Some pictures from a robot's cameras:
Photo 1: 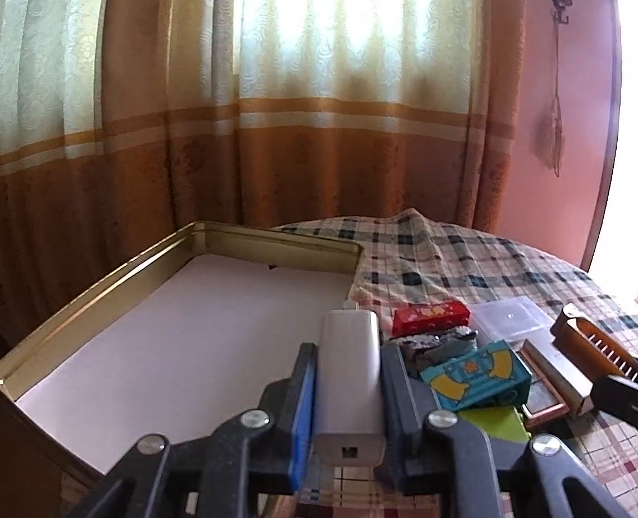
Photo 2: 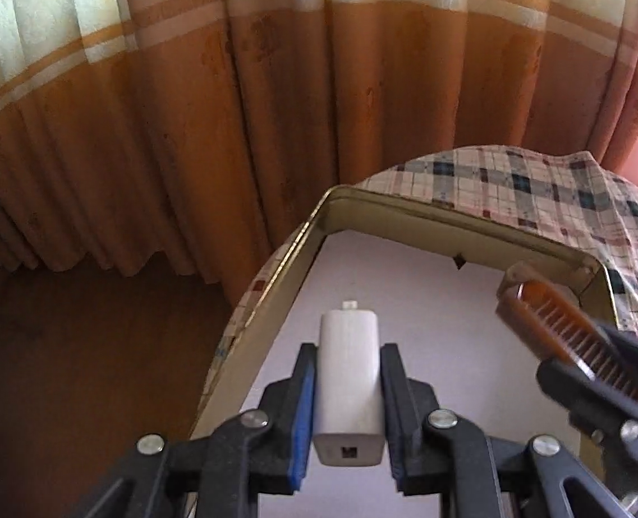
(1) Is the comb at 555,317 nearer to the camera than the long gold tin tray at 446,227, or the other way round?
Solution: The comb.
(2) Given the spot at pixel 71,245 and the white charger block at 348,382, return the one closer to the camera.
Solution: The white charger block at 348,382.
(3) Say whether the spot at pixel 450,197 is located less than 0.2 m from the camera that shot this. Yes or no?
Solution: No.
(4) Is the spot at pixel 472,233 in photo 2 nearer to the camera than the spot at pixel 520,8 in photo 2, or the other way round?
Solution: The spot at pixel 472,233 in photo 2.
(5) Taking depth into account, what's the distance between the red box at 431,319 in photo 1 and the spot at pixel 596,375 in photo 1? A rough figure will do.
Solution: 0.15 m.
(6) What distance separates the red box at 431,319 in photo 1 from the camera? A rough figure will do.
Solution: 0.26 m.
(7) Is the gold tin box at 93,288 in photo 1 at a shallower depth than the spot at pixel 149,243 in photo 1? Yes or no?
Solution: Yes.
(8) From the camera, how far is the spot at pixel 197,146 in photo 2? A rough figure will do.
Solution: 0.55 m.
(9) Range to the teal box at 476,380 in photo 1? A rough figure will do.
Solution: 0.18 m.
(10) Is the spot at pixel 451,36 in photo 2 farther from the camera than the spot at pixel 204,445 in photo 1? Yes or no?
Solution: Yes.
